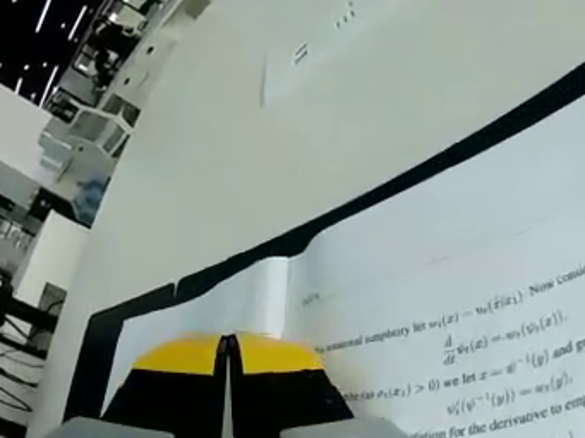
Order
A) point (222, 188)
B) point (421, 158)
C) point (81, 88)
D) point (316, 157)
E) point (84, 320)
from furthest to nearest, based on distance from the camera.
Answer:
point (81, 88), point (84, 320), point (222, 188), point (316, 157), point (421, 158)

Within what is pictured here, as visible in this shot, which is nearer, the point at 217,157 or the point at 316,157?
the point at 316,157

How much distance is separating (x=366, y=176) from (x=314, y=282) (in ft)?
0.164

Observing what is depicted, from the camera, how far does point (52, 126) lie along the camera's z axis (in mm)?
3010

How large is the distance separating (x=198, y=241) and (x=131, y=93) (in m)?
2.600

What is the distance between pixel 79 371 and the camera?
28.7 cm

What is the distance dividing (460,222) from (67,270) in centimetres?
194.3

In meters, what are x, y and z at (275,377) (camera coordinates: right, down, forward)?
(-0.003, 0.040, 0.086)

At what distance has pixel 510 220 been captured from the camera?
82 mm

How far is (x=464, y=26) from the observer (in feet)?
0.436

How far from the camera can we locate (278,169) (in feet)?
0.648

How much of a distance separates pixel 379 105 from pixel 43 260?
1.934 meters

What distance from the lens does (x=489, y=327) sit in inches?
2.95

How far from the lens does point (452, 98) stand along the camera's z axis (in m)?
0.126

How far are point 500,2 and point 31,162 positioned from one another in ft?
14.442

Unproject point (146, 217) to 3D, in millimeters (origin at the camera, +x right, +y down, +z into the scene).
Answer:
(-142, 0, 334)

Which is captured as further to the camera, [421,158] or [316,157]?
[316,157]

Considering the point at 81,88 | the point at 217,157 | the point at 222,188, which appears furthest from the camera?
the point at 81,88

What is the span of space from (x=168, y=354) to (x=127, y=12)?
5508 mm

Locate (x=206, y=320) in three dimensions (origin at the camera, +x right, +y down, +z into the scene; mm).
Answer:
(-40, 50, 169)

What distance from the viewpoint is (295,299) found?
0.126m

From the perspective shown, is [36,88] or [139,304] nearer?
[139,304]

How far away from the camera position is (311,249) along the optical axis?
13.1cm
